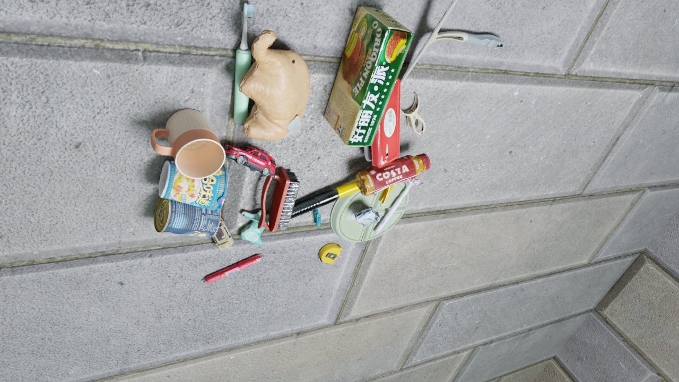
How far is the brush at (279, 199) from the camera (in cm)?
105.7
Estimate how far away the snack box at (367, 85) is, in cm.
92.9
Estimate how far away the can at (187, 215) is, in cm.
97.6
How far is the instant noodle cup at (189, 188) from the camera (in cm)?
92.4
